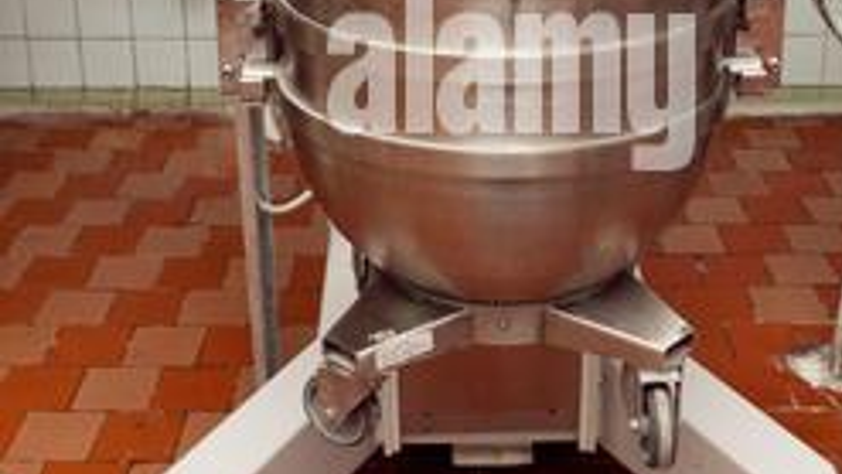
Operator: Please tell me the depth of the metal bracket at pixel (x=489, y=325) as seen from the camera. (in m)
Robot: 2.58m
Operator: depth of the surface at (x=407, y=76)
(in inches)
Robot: 94in
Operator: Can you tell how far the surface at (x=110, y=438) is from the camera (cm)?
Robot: 332cm
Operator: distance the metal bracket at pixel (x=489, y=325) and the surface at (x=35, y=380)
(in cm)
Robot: 123cm
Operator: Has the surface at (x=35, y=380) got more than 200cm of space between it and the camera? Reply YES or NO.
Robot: YES
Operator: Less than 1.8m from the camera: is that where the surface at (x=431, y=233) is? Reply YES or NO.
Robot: NO
